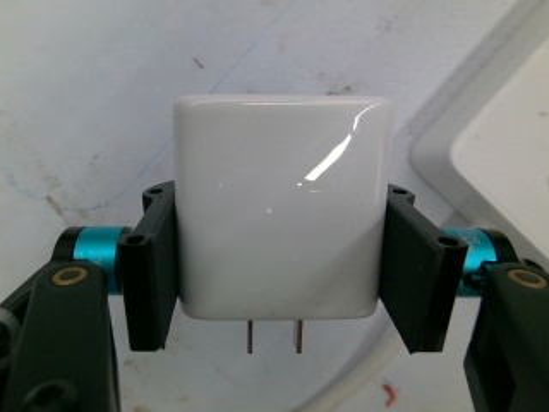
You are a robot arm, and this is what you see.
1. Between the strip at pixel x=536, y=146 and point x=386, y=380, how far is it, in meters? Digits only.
0.115
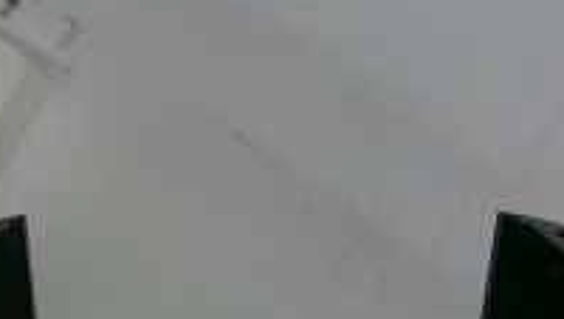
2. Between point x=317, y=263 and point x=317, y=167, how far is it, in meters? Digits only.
0.043
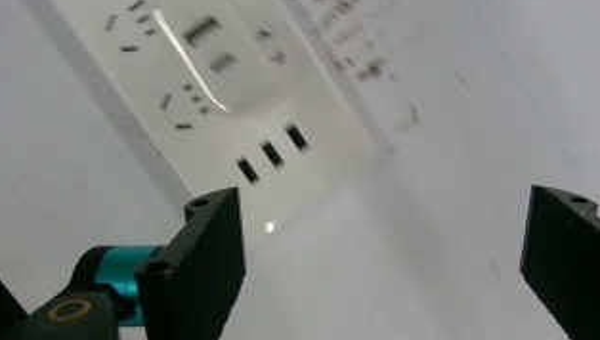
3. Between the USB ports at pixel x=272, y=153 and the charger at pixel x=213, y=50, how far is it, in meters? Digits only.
0.053
